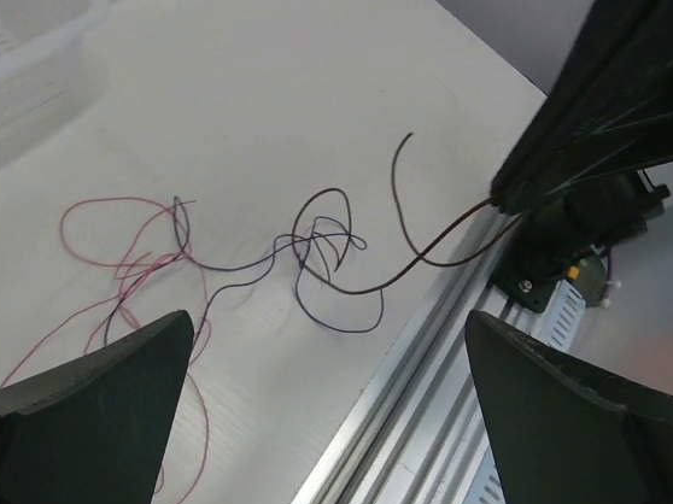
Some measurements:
Query: Tell me how far into the scene point column 568, row 487 sits, measured from the camera. Round it.
Result: 8 cm
Query: I want to know how far point column 65, row 170 is from point column 50, row 255. Round it.
Result: 8 cm
Query: Estimate depth: point column 458, row 34. Round it.
Result: 69 cm
Query: Depth reading at point column 146, row 458? Round it.
Result: 11 cm
Query: What's the 3D distance point column 393, row 36 to point column 568, row 487? Round it.
Result: 64 cm
Query: Quick one: point column 393, row 36 nearer the lens than point column 181, row 409? Answer yes or no.
Result: No
